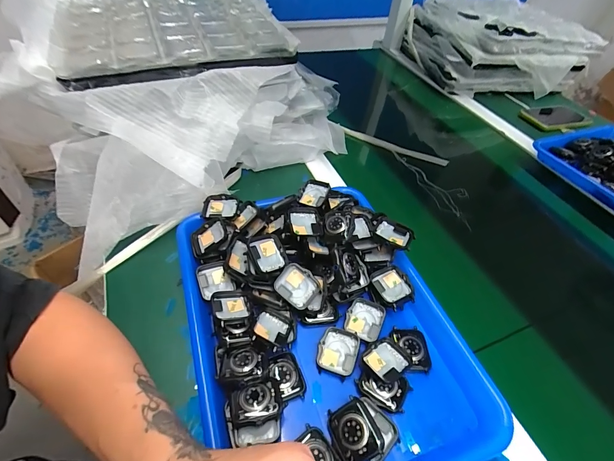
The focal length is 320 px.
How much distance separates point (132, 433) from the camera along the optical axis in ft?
0.68

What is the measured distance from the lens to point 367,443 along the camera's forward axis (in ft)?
0.85

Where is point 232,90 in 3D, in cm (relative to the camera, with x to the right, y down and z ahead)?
(-9.6, -18.0, 41.7)

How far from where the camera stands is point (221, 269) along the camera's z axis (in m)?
0.37

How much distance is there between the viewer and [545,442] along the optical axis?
0.44m

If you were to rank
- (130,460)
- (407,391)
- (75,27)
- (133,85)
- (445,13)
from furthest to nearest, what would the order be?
(445,13), (75,27), (133,85), (407,391), (130,460)

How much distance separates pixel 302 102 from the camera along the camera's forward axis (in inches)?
19.80

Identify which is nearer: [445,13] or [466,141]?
[445,13]

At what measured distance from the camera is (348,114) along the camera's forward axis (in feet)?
3.51

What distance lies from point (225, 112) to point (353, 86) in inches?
28.77

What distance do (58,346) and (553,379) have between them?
594 millimetres

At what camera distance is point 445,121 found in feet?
2.49

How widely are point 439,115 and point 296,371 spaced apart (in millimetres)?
696

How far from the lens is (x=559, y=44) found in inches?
27.70

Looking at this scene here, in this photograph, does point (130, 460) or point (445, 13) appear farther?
point (445, 13)

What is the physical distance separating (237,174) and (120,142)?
0.16 metres

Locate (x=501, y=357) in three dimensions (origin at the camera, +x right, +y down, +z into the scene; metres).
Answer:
(0.300, 0.195, 0.499)

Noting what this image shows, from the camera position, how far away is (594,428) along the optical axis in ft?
1.37

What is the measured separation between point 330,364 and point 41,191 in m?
1.65

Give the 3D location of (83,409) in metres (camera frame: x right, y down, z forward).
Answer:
(-0.161, 0.129, 0.233)

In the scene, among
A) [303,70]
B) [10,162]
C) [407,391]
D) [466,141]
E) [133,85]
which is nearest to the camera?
[407,391]

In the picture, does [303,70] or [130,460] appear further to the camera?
[303,70]

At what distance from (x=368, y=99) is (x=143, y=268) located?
2.968 feet
